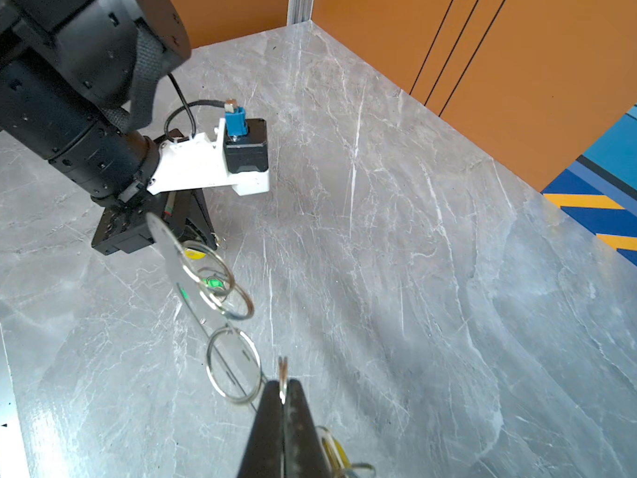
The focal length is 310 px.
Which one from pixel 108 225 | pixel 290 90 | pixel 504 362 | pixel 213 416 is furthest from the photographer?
pixel 290 90

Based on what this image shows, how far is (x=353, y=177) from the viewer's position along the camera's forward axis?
0.484m

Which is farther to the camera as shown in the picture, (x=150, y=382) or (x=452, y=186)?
(x=452, y=186)

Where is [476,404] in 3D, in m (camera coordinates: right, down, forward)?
(0.157, 0.155, 0.351)

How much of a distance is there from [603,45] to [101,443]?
0.676 meters

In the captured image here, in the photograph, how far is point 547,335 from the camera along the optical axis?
1.344 ft

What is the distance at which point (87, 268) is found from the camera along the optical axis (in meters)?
0.333

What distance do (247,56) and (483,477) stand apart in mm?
688

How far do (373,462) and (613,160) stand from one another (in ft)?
1.555

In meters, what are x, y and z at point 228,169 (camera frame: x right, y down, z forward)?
(-0.067, -0.048, 0.222)

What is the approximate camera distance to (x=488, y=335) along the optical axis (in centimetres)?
39.4

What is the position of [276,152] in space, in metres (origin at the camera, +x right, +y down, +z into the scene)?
(-0.068, -0.128, 0.483)

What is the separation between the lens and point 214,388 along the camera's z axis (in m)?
0.303

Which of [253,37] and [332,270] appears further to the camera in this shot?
[253,37]

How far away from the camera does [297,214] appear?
428 mm

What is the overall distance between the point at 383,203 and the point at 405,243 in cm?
6.6

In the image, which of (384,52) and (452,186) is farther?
(384,52)

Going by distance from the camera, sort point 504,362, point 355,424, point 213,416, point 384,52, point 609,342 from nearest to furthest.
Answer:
point 213,416 < point 355,424 < point 504,362 < point 609,342 < point 384,52

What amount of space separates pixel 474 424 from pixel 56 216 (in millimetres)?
515

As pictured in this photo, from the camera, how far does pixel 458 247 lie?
1.491 feet

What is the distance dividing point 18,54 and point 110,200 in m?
0.097

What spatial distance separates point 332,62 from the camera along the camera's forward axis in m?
0.649

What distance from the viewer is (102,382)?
285 millimetres
